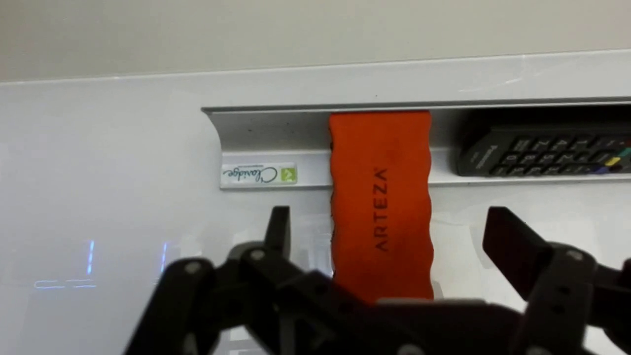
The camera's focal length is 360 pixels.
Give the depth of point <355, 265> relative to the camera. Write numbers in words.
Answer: eighteen centimetres
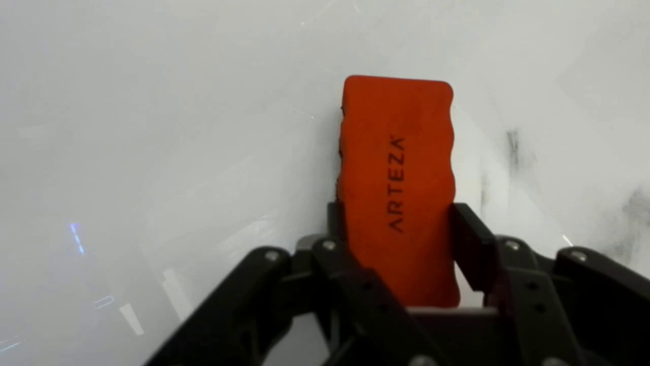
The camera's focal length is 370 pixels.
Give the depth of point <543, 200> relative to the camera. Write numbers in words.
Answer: twenty-one centimetres
